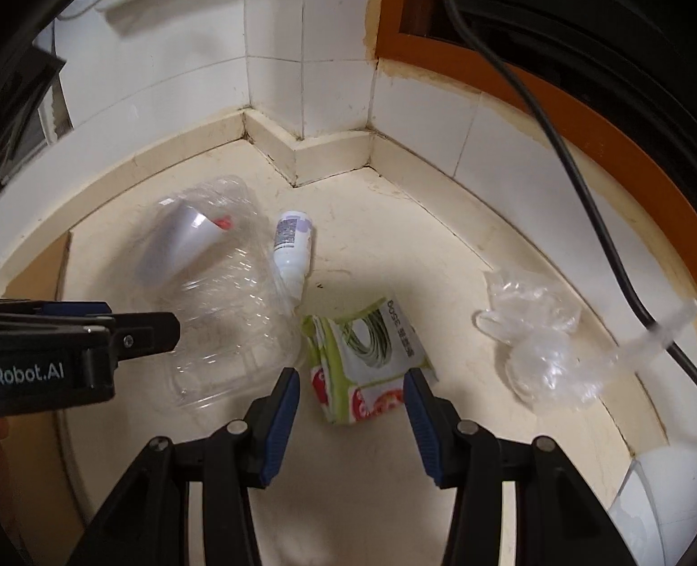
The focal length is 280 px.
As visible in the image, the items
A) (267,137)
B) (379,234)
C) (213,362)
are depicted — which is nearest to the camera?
(213,362)

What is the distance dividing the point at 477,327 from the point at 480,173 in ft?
0.359

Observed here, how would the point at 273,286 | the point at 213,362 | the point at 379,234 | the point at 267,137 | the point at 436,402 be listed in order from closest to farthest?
the point at 436,402
the point at 213,362
the point at 273,286
the point at 379,234
the point at 267,137

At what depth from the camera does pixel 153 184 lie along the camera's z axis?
249 millimetres

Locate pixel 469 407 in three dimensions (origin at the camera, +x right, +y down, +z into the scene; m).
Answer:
(0.069, 0.069, 0.133)

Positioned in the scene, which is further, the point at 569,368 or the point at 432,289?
the point at 432,289

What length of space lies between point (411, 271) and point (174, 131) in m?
0.318

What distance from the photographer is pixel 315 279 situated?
0.179 meters

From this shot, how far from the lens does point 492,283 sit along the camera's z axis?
0.181 metres

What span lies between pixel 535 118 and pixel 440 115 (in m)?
0.100

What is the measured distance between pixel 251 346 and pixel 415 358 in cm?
9.1

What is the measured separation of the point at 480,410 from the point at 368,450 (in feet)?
0.222

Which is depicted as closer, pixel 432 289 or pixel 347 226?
pixel 432 289

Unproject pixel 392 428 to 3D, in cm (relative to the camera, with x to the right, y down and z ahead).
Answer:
(2.3, 7.4, 12.6)

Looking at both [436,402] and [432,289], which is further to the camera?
[432,289]

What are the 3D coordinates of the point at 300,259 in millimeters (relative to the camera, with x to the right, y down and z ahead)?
(-29, -15, 165)

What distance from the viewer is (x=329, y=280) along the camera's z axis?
0.179 meters

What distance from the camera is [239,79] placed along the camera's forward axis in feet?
0.826

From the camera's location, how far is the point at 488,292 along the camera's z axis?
0.593ft

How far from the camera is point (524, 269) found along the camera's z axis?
6.63 inches

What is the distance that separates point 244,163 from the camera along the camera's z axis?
26.8 cm

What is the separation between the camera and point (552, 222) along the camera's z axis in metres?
0.139

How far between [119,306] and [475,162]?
0.286 m
